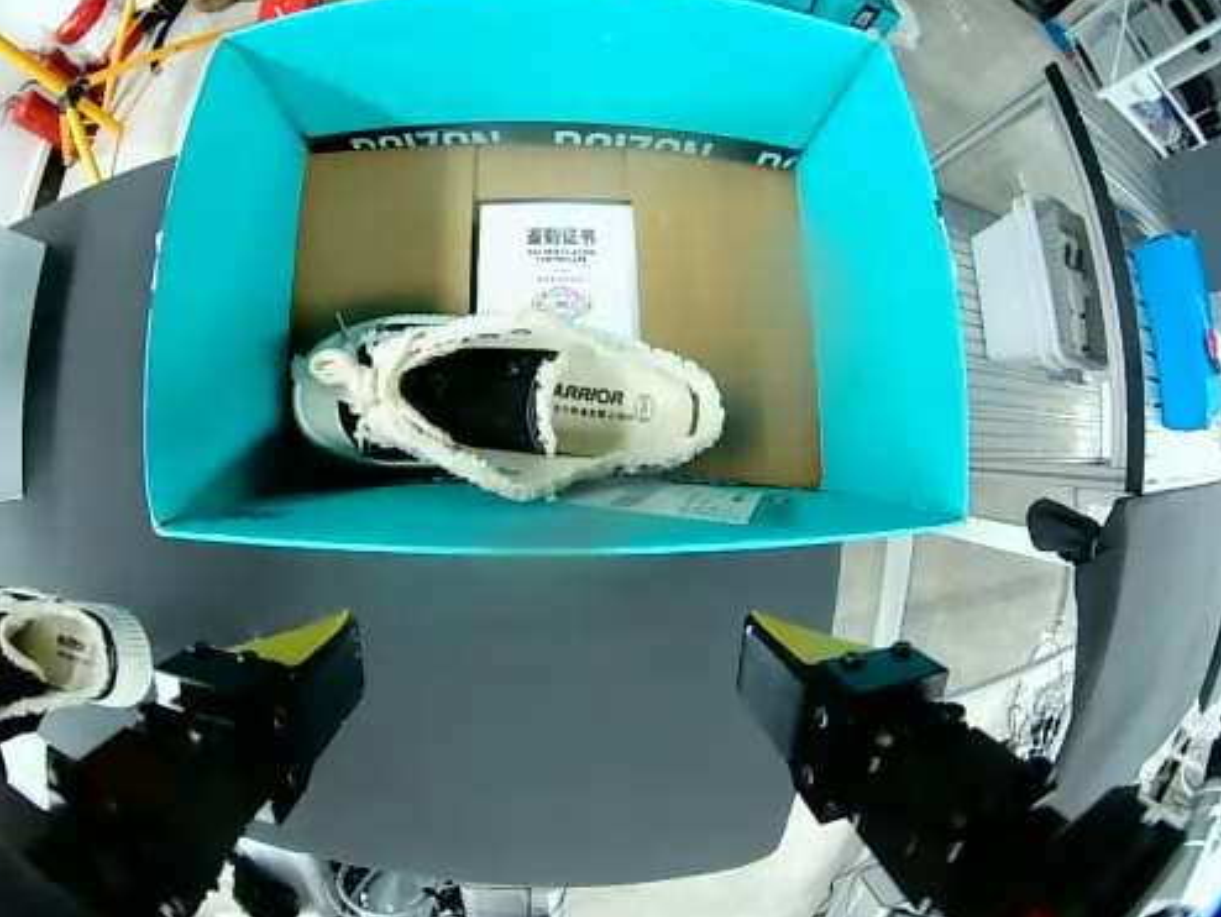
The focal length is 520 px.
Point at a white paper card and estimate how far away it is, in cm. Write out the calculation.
Pixel: (557, 258)
Endpoints: (475, 269), (636, 269)
Size in pixels = 636 − 475 = 161 px
Real size ≈ 11.2 cm
Depth = focal length × real size ÷ size in pixels = 520 × 11.2 ÷ 161 = 36.2 cm
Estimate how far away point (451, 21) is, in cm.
21.8
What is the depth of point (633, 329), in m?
0.348
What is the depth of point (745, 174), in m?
0.341
